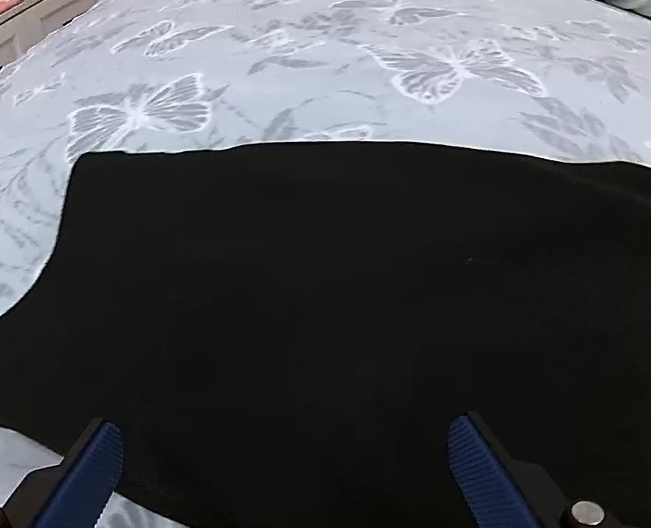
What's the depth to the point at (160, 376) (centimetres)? I'd say 16.8 cm.
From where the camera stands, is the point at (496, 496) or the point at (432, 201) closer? The point at (496, 496) is in front.
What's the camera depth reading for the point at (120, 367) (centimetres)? It's roughly 16.9 cm from the lens.
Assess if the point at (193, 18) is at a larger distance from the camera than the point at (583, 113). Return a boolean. True
